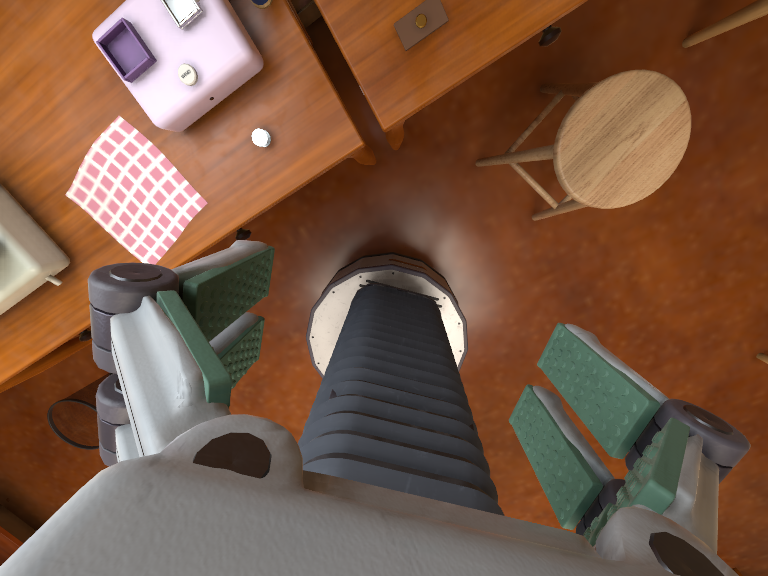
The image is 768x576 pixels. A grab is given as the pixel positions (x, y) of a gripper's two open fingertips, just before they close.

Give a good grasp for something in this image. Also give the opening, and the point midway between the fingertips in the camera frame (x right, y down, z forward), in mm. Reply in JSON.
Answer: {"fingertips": [[260, 154], [264, 122]], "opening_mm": 42, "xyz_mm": [-169, -208, 430]}

